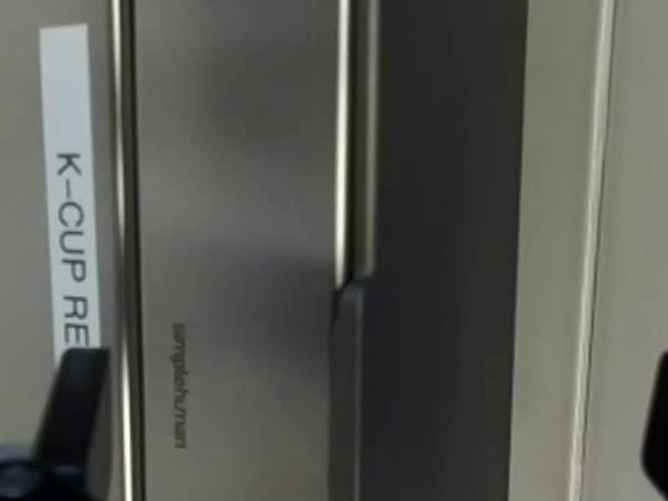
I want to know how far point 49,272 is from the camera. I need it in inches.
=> 8.2 in.
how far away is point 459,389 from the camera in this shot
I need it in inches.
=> 9.5 in.
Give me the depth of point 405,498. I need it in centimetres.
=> 21.0 cm.
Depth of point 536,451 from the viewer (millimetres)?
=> 477 mm.
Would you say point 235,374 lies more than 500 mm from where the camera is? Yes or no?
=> No.
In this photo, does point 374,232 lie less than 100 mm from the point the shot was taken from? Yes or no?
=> No.
